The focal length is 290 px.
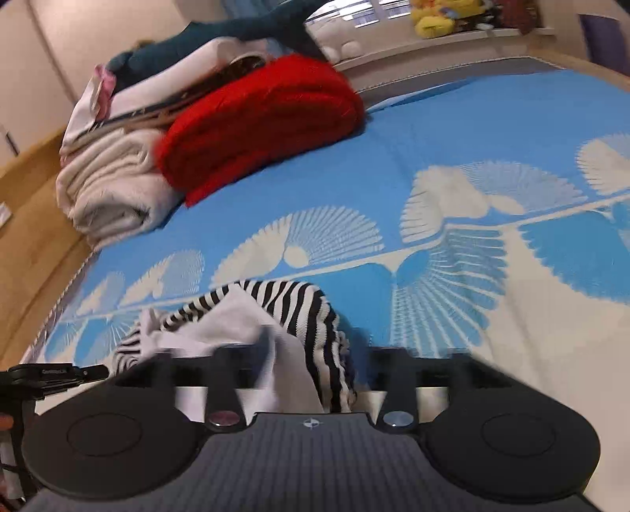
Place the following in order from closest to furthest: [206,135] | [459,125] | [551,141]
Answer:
[551,141], [459,125], [206,135]

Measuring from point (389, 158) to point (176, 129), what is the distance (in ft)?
1.80

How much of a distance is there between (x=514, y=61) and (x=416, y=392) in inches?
48.33

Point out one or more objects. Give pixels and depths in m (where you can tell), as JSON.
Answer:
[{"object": "striped garment", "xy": [299, 314]}, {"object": "bedspread", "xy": [472, 130], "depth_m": 0.459}]

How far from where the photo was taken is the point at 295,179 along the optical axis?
0.59 m

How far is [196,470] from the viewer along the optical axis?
4.0cm

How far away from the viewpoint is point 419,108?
2.078 ft

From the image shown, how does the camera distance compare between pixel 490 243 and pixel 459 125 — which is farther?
pixel 459 125

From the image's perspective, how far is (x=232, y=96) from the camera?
0.60 meters

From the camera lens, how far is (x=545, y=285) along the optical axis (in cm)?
21.1

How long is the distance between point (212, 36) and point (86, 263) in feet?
3.21

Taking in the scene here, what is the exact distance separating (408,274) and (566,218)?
0.675 feet

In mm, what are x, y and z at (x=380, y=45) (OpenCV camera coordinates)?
(249, -871, 892)

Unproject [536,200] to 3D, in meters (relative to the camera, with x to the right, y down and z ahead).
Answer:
(0.270, -0.083, 0.282)

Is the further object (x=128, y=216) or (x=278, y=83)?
(x=128, y=216)

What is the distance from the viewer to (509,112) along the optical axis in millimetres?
458

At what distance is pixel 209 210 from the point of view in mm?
684

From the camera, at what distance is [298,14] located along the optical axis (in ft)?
1.96
